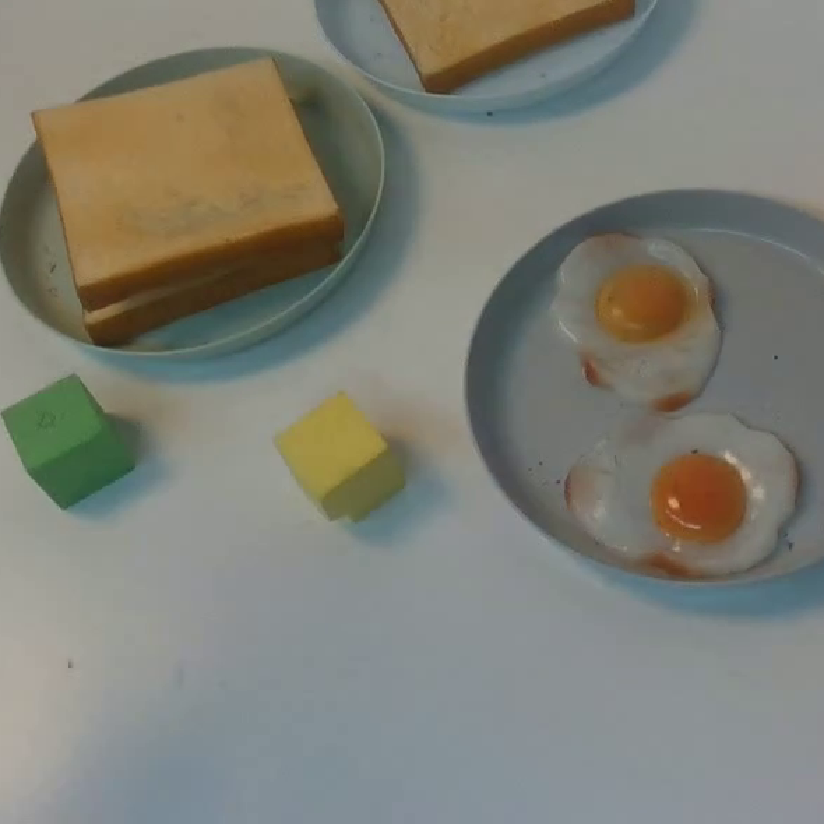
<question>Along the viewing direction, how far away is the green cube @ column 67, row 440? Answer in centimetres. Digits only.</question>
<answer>51.9</answer>
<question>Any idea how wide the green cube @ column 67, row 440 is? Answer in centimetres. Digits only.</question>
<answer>3.8</answer>
